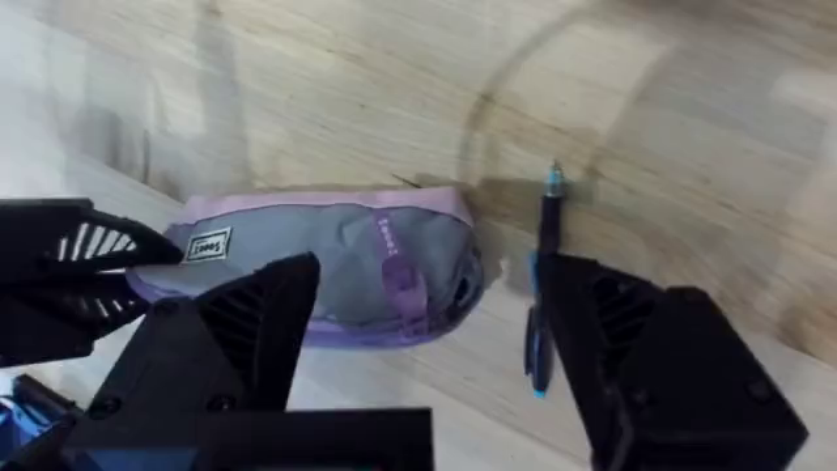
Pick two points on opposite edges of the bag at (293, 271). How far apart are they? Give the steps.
Real size ≈ 20.7 cm
Edges: (128, 277), (480, 265)
Size in the image = sqrt((480 - 128)^2 + (277 - 265)^2) = 352 px
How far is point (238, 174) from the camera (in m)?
0.345
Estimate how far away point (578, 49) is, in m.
0.249
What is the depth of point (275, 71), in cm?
31.2
